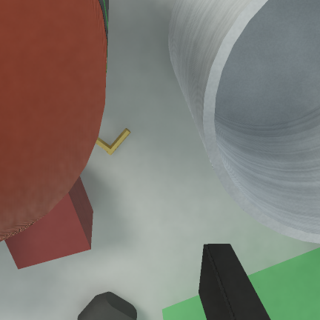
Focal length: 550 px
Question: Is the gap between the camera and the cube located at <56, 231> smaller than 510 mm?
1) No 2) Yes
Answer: 2

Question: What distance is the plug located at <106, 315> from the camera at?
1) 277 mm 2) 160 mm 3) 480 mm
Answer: 1

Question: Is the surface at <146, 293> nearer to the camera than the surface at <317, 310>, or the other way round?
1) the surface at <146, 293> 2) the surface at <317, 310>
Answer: 2

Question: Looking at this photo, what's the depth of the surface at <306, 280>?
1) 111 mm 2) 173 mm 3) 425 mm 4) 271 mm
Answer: 4

